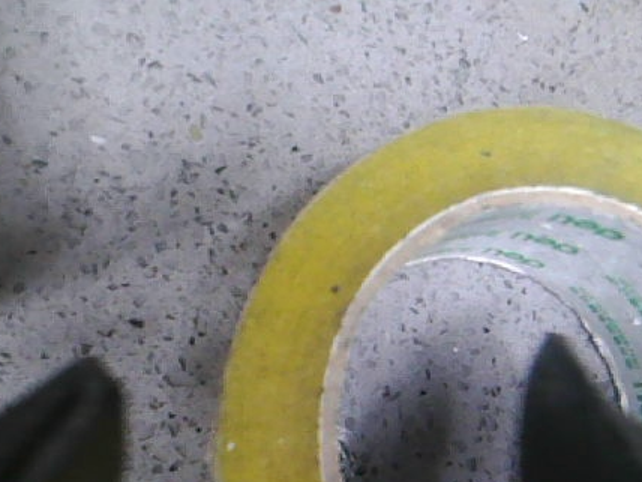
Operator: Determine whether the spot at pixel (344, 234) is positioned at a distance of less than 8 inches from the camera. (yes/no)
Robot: yes
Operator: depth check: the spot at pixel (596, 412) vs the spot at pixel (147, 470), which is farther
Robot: spot at pixel (147, 470)
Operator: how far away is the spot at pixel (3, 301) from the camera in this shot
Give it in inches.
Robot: 6.0
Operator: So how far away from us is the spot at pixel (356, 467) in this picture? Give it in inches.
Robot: 6.2
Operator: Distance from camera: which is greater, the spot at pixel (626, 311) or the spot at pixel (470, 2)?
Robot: spot at pixel (470, 2)
